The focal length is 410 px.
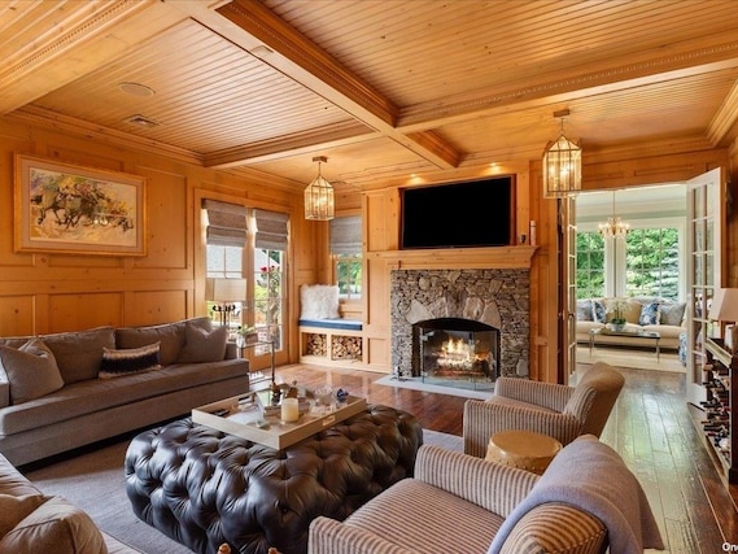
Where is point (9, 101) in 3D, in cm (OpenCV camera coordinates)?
(-275, -134, 323)

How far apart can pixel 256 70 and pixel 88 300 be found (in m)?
2.85

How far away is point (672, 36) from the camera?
249 centimetres

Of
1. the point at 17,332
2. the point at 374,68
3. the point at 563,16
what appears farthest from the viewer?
the point at 17,332

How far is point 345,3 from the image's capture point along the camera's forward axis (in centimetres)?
220

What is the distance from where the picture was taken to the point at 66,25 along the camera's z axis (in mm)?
2383

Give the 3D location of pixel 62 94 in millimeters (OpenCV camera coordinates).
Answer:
(-2456, -1470, 3376)

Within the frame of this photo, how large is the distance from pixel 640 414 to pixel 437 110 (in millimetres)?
3484

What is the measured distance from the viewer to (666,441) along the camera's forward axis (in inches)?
130

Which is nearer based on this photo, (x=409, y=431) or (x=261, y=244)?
(x=409, y=431)

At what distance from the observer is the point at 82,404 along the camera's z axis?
3141 millimetres

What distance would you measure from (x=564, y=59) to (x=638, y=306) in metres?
6.52

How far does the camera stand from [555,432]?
2.32 meters

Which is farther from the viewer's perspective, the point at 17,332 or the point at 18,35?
the point at 17,332

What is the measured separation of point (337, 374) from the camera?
5835 mm

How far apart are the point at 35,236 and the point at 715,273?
630 centimetres

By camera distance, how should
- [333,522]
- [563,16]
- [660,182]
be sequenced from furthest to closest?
[660,182] → [563,16] → [333,522]

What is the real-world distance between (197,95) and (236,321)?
10.3 ft

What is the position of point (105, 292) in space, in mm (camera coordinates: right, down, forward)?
(-2674, 159, 4264)

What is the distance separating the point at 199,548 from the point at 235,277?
4054mm

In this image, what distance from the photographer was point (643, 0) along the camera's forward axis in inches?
84.8

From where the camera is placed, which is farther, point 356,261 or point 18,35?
point 356,261

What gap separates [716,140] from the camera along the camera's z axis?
3.97 metres
